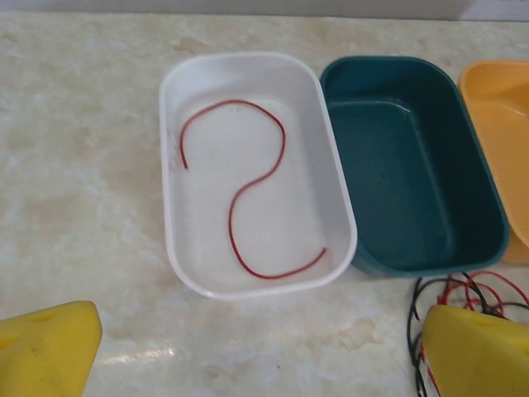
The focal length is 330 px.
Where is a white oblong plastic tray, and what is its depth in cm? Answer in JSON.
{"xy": [294, 214], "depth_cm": 35.2}
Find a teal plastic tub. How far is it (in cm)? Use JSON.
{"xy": [428, 210], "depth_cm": 37.6}
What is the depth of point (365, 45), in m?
0.46
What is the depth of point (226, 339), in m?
0.30
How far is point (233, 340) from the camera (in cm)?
30.6
